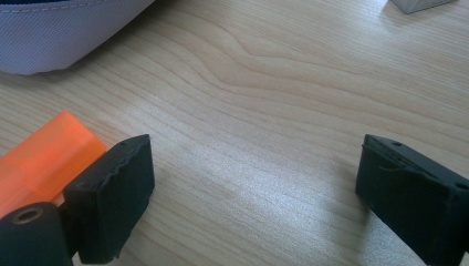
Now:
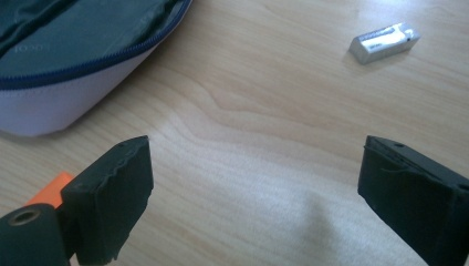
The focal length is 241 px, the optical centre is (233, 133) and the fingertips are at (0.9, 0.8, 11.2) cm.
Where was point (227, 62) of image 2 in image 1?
[254, 8]
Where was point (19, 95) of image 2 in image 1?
[11, 12]
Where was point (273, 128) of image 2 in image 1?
[312, 75]
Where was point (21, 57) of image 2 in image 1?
out of view
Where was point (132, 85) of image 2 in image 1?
[143, 29]
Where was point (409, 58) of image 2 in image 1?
[459, 8]
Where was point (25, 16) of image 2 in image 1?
out of view
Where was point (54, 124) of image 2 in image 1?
[54, 61]
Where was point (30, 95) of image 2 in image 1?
[25, 13]
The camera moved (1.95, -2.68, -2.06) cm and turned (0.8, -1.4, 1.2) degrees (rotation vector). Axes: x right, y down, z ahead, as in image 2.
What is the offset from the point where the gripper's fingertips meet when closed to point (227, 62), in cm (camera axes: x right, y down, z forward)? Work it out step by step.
Match in image 1: (254, 8)
Lens distortion: small
With the camera's turn undone = (254, 8) rotated by (-0.8, 1.4, -1.2) degrees = (257, 11)
Disparity in y = 11 − 62 = -51 px
Pixels from centre = 11 − 133 = -122 px
Depth = (focal length × move down − pixels from centre × move ahead) ÷ disparity = (241 × (-2.68) − (-122) × (-2.06)) ÷ (-51) = (-645.88 − 251.32) ÷ (-51) = -897.2 ÷ (-51) = 17.6 cm
Right of the camera = (x − centre x) × depth ÷ focal length = (227 − 233) × 17.6 ÷ 241 = -0.4 cm
Down from the camera = (y − centre y) × depth ÷ focal length = (62 − 133) × 17.6 ÷ 241 = -5.2 cm
From the fingertips = (right, down, depth) − fingertips = (-0.4, -5.2, 17.6) − (0.9, 0.8, 11.2) = (-1.3, -6.0, 6.4) cm
Between the fingers? no
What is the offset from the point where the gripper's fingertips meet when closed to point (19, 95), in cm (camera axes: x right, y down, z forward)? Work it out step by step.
Match in image 1: (11, 12)
Lens distortion: small
With the camera's turn undone = (11, 12) rotated by (-0.8, 1.4, -1.2) degrees = (21, 23)
Disparity in y = 23 − 95 = -72 px
Pixels from centre = 23 − 133 = -110 px
Depth = (focal length × move down − pixels from centre × move ahead) ÷ disparity = (241 × (-2.68) − (-110) × (-2.06)) ÷ (-72) = (-645.88 − 226.6) ÷ (-72) = -872.48 ÷ (-72) = 12.1 cm
Right of the camera ≈ -10.9 cm
Down from the camera ≈ -1.9 cm
From the fingertips = (right, down, depth) − fingertips = (-10.9, -1.9, 12.1) − (0.9, 0.8, 11.2) = (-11.8, -2.7, 0.9) cm
Between the fingers? no
